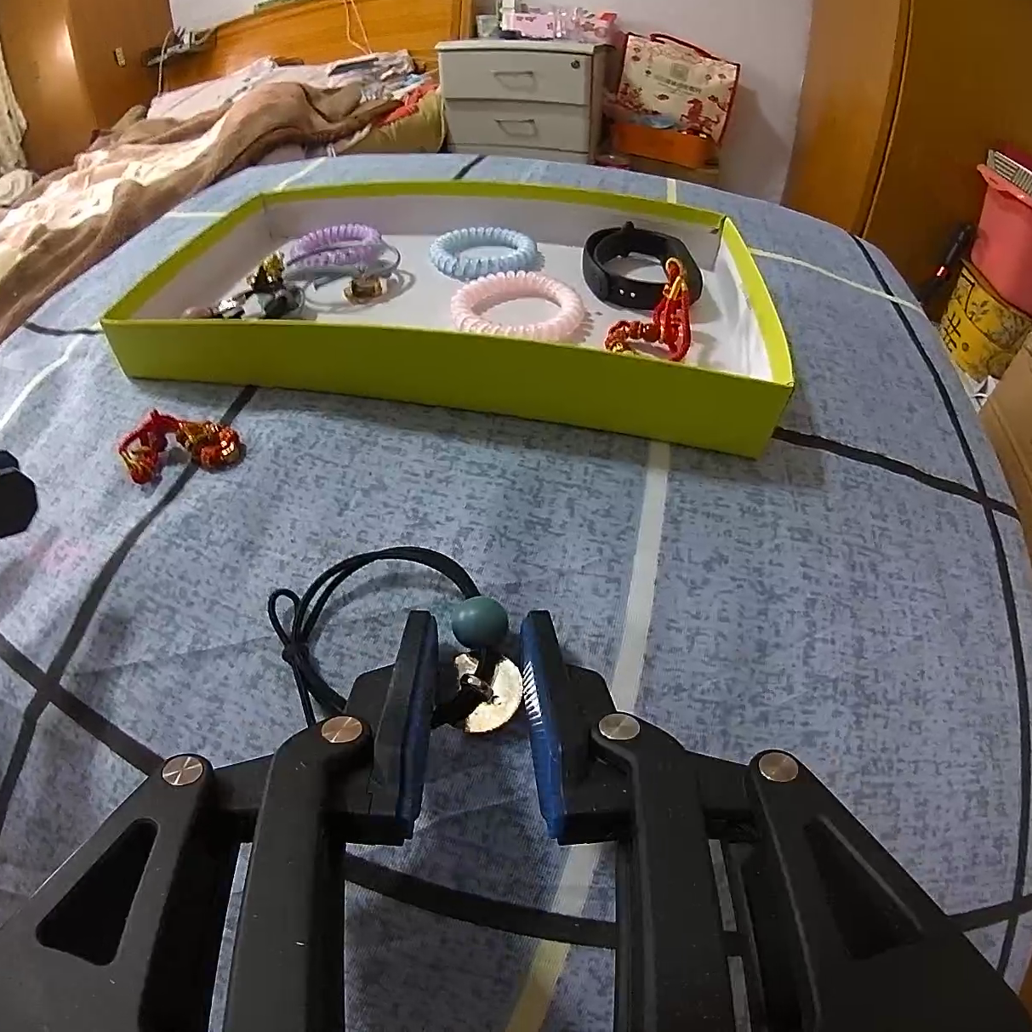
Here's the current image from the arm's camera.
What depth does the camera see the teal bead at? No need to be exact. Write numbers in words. twelve centimetres
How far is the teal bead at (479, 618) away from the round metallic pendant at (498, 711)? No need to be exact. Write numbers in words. two centimetres
